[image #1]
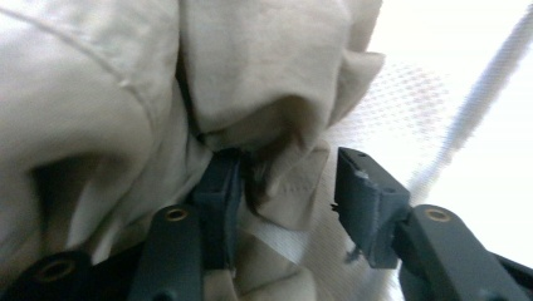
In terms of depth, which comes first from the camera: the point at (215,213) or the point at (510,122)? point at (215,213)
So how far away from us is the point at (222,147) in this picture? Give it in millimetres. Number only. 92
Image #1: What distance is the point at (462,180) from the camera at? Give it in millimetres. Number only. 118
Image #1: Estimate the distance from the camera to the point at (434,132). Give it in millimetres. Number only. 128
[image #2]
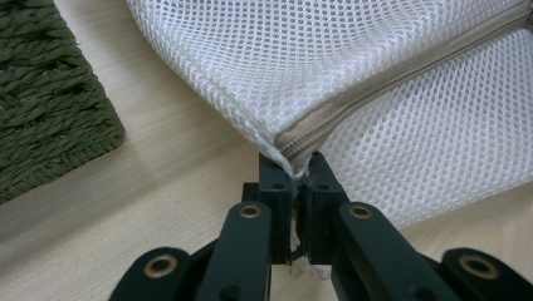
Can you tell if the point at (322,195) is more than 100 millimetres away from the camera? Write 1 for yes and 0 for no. 0
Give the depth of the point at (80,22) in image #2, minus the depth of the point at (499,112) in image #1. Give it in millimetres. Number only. 87
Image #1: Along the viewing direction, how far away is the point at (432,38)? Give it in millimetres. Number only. 142
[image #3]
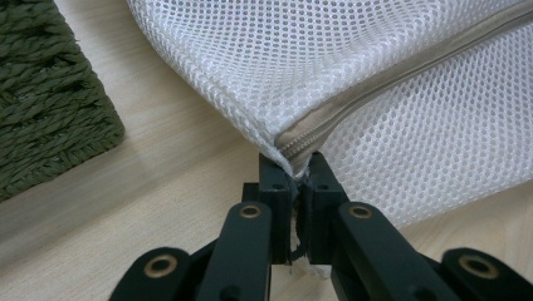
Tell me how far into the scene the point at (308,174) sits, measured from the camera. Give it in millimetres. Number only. 88
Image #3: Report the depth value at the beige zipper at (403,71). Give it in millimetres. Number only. 129
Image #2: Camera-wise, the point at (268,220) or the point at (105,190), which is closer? point at (268,220)
